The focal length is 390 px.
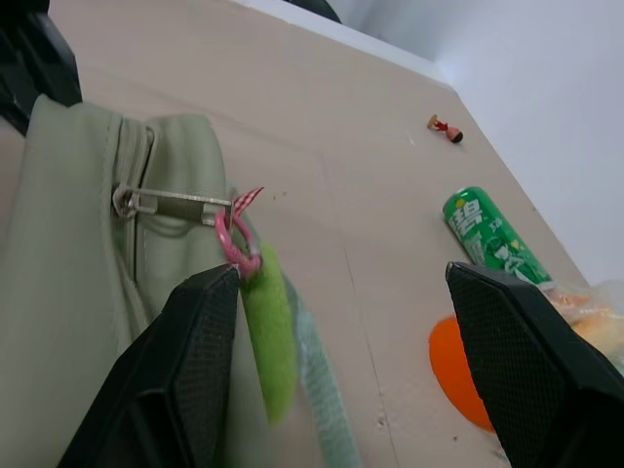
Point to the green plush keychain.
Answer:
[268, 327]

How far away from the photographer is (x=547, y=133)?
630 mm

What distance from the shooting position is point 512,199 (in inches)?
24.10

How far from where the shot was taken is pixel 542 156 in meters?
0.632

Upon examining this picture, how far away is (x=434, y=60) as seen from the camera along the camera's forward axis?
36.77 inches

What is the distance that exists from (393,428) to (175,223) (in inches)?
9.33

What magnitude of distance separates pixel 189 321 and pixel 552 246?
626 millimetres

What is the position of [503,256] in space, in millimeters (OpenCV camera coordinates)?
(207, 25, 407)

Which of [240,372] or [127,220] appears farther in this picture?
[127,220]

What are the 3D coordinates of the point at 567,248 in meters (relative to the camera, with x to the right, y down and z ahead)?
(0.387, 0.022, 0.570)

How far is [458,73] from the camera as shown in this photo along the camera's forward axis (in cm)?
84.8

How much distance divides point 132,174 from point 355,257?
0.910ft

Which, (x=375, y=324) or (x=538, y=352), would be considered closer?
(x=538, y=352)

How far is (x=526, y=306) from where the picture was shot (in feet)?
0.236

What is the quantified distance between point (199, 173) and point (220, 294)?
0.211ft

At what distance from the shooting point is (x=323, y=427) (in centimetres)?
25.9

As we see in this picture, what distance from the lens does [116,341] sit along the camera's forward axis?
97mm

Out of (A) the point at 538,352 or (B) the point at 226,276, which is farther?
(B) the point at 226,276
